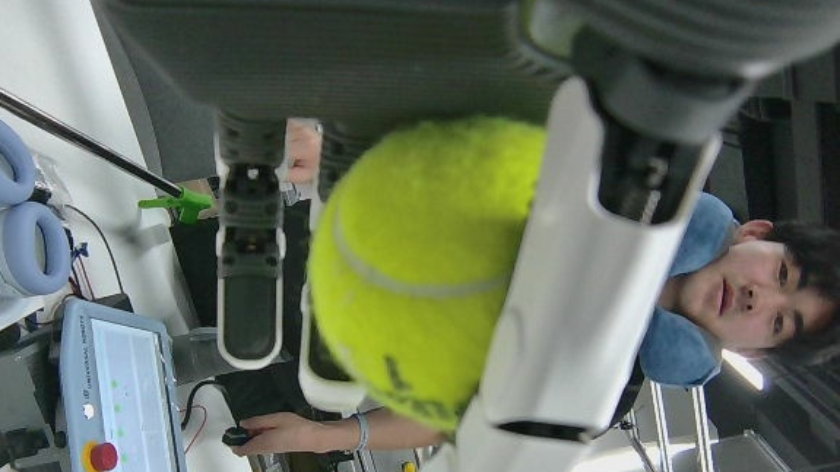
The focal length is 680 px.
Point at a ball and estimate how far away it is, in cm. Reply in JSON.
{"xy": [417, 240], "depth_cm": 10.2}
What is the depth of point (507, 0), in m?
0.08
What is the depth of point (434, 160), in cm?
10.3
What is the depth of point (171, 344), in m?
1.01
